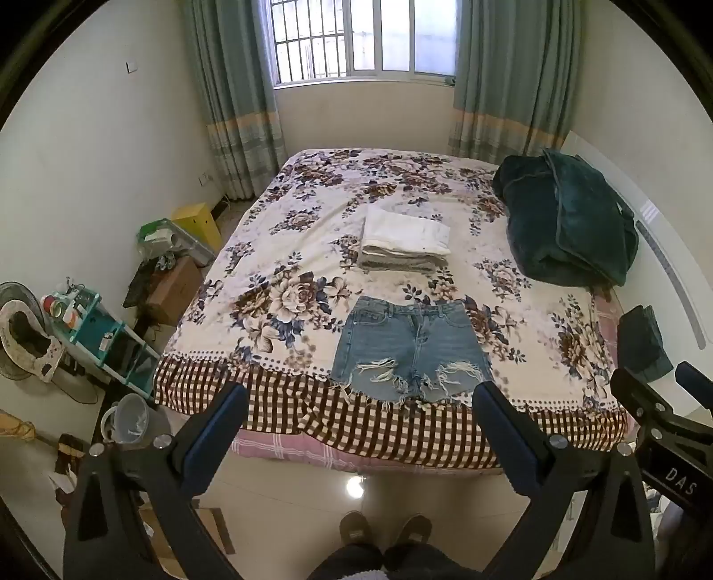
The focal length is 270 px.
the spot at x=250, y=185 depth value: 216 cm.
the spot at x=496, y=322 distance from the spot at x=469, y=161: 128 cm.
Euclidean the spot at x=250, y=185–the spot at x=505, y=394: 242 cm.
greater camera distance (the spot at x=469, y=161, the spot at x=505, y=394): The spot at x=469, y=161.
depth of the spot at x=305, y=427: 65 cm.
